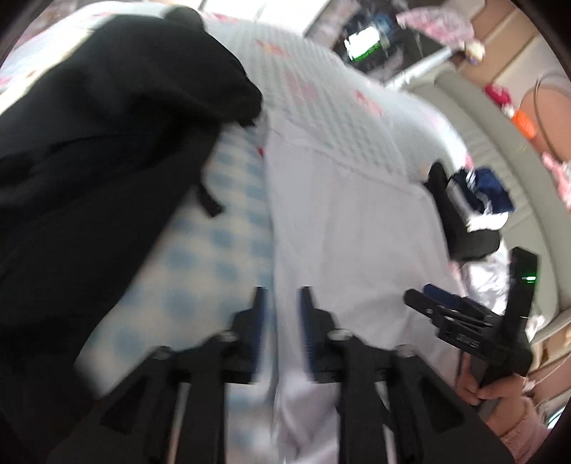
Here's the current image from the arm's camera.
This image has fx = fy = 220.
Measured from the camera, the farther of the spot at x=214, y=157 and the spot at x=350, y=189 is the spot at x=350, y=189.
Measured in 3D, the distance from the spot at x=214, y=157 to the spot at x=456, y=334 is 27.3 centimetres.
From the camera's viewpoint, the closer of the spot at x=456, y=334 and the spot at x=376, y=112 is the spot at x=456, y=334.
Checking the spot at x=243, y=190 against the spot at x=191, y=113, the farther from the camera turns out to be the spot at x=243, y=190.
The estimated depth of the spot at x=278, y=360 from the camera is 11.8 centimetres.
